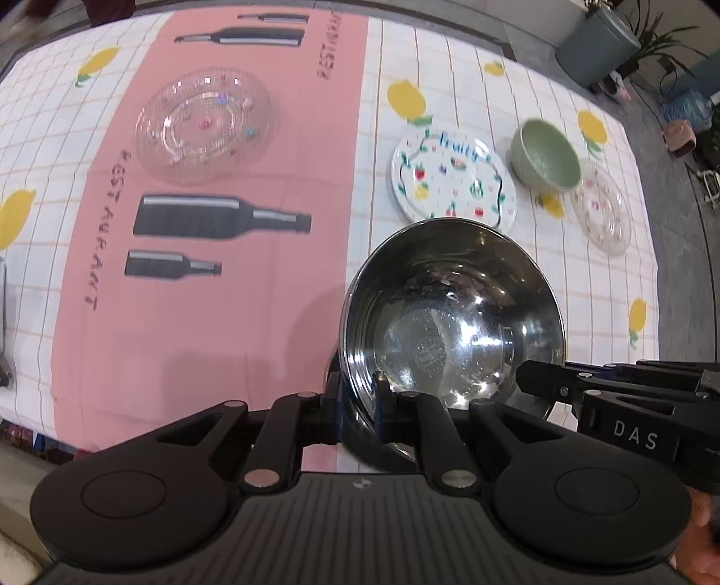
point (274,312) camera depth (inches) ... 11.3
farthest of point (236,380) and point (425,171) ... point (425,171)
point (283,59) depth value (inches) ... 12.6
